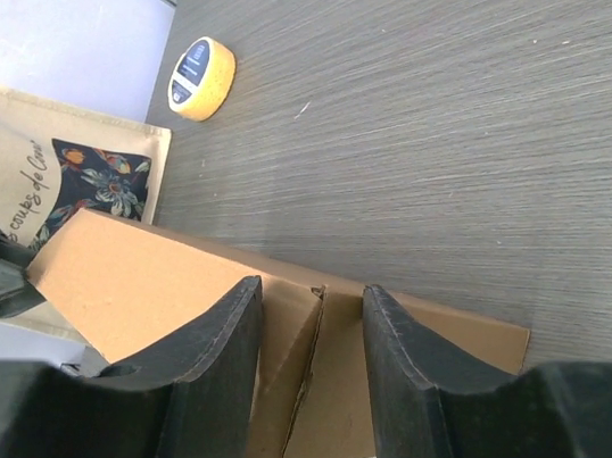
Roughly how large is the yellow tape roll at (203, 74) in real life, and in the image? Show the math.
True size ≈ 10.8 cm
Edges: (183, 116), (220, 43)
Size in the image = √((220 − 183)² + (116 − 43)²) = 82 px
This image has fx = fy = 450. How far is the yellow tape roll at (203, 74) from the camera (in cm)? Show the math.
Depth = focal length × true size ÷ size in the image = 450 × 10.8 ÷ 82 = 59.3 cm
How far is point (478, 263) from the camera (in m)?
0.30
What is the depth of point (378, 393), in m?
0.11
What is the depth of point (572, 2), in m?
0.29
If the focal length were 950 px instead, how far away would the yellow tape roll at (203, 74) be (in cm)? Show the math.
Depth = focal length × true size ÷ size in the image = 950 × 10.8 ÷ 82 = 125.1 cm
